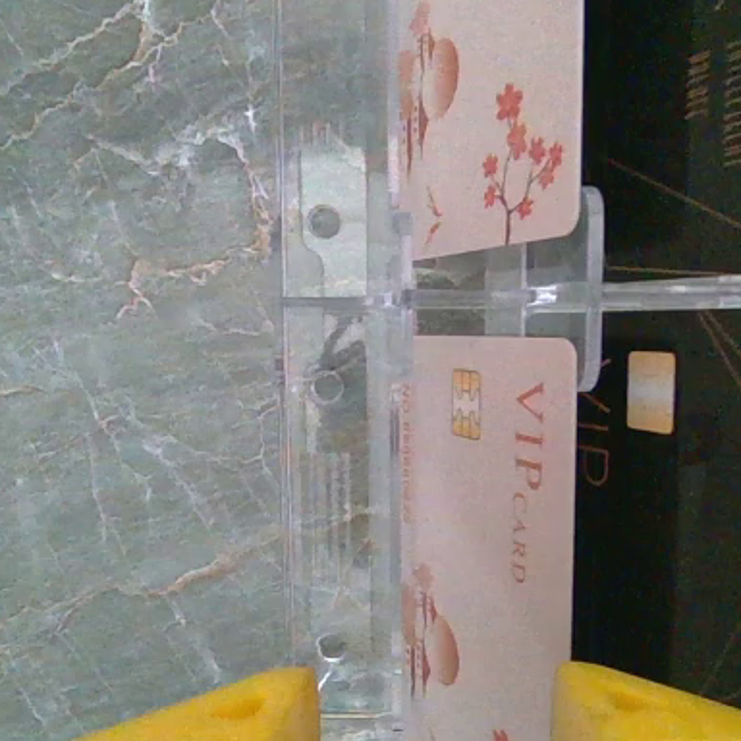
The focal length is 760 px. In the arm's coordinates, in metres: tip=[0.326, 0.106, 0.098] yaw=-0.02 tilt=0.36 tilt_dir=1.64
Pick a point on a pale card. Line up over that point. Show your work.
Pale card: at (493, 460)
Spot straight below the gripper: (440, 592)
Error right in the image ~ 0.008 m
Error up in the image ~ 0.025 m
Image right, in the arm's axes = (cos(yaw), sin(yaw)) = (cos(-0.02), sin(-0.02)) = (1.000, -0.020)
Image up, in the arm's axes = (-sin(yaw), cos(yaw)) = (0.020, 1.000)
Move = error right * image right + error up * image up = 0.008 * (1.000, -0.020) + 0.025 * (0.020, 1.000) = (0.009, 0.025) m
Target = tip + move = (0.326, 0.106) + (0.009, 0.025) = (0.335, 0.131) m
Length of the move = sqrt(0.009**2 + 0.025**2) = 0.027 m
Lined up already (within 0.02 m)? 0.027 >= 0.02, so no
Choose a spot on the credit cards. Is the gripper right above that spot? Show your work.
Credit cards: at (732, 151)
Spot straight below the gripper: (440, 592)
Error right in the image ~ 0.036 m
Error up in the image ~ 0.067 m
Image right, in the arm's axes = (cos(yaw), sin(yaw)) = (cos(-0.02), sin(-0.02)) = (1.000, -0.020)
Image up, in the arm's axes = (-sin(yaw), cos(yaw)) = (0.020, 1.000)
Move = error right * image right + error up * image up = 0.036 * (1.000, -0.020) + 0.067 * (0.020, 1.000) = (0.037, 0.066) m
Target = tip + move = (0.326, 0.106) + (0.037, 0.066) = (0.363, 0.172) m
Length of the move = sqrt(0.037**2 + 0.066**2) = 0.076 m
Lined up (within 0.02 m)? 0.076 >= 0.02, so no
